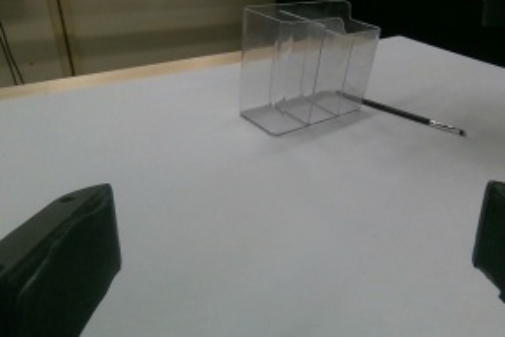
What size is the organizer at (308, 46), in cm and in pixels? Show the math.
Physical span ~ 11.8 cm
Edge pixels: (309, 2), (309, 124)
Span in pixels = 124 - 2 = 122 px
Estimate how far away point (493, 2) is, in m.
0.319
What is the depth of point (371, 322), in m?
0.190
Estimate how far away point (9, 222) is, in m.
0.228
